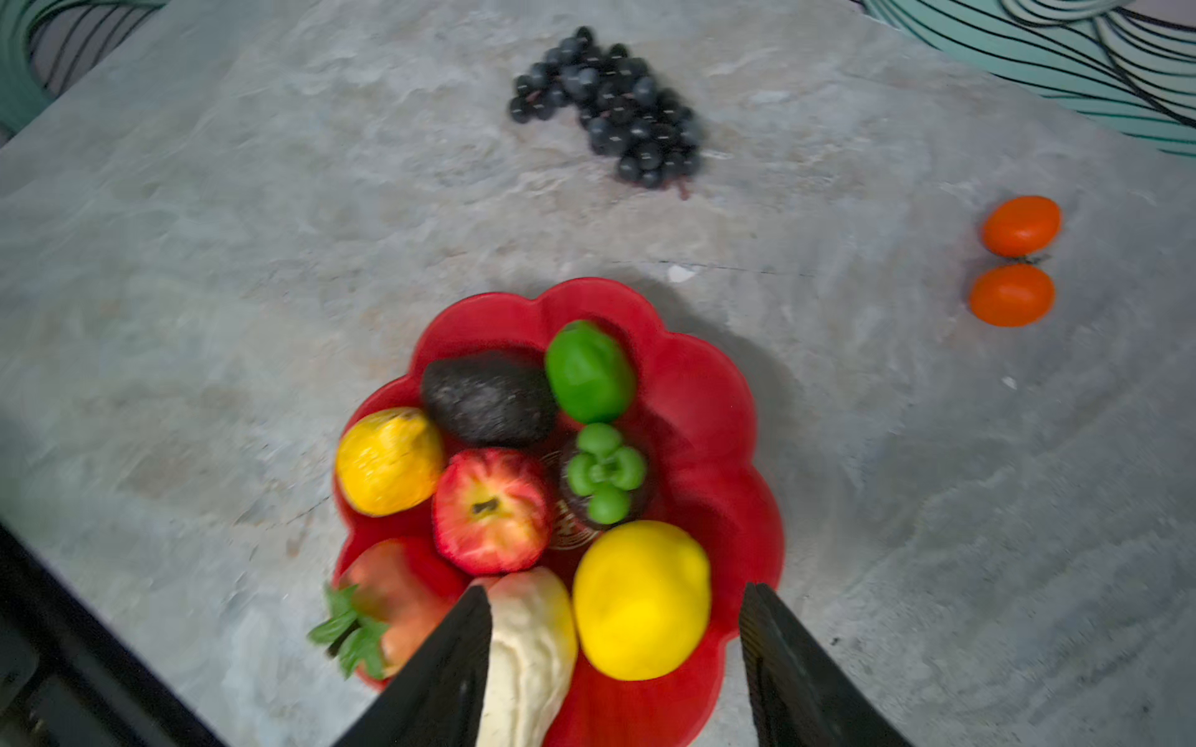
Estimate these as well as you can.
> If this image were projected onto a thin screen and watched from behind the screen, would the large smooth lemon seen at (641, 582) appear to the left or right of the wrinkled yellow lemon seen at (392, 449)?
left
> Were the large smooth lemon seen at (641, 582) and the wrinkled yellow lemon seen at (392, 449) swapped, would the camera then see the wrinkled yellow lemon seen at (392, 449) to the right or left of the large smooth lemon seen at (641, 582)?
right
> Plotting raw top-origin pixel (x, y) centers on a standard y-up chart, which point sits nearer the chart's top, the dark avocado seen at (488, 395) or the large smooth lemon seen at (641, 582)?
the large smooth lemon
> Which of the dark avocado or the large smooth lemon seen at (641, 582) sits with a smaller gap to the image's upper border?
the dark avocado
